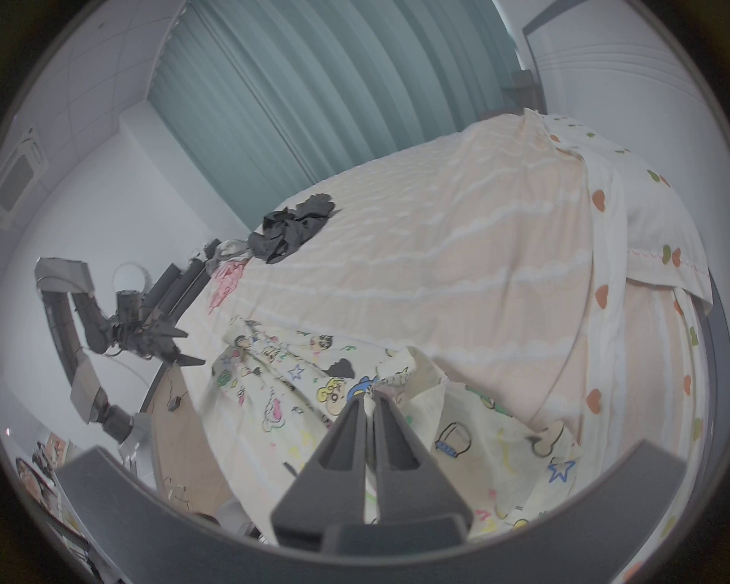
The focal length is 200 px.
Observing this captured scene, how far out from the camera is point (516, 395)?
132mm

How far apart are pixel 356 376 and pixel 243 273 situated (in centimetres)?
78.3

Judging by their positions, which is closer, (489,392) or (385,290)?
(489,392)

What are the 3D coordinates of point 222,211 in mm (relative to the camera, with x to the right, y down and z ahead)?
(-1959, -1112, 2238)

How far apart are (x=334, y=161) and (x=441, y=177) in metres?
1.342

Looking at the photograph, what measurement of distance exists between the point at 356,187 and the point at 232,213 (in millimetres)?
2484

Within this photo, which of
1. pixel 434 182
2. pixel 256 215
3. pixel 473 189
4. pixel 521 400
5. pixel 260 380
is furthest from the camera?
pixel 256 215

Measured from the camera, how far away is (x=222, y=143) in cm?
147.5

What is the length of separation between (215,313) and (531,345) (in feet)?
2.951

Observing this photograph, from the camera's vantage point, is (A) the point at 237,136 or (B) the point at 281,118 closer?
(B) the point at 281,118

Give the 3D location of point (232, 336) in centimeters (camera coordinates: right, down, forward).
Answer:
(-29.4, 9.8, 38.3)

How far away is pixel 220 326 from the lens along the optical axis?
55.5 cm

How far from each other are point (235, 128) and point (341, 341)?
7.484ft

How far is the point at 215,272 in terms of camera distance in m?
0.790

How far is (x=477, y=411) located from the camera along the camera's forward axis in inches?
4.71

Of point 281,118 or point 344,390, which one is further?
point 281,118

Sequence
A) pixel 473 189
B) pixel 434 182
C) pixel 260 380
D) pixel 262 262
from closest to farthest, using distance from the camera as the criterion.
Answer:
pixel 473 189 < pixel 260 380 < pixel 434 182 < pixel 262 262

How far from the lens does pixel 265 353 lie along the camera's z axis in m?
0.297

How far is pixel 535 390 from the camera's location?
124 mm

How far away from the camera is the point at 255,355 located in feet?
1.078

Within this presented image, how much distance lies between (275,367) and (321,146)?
1673mm

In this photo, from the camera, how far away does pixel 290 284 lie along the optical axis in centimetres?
47.6

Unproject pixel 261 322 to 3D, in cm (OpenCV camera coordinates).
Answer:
(-24.3, 7.2, 43.1)
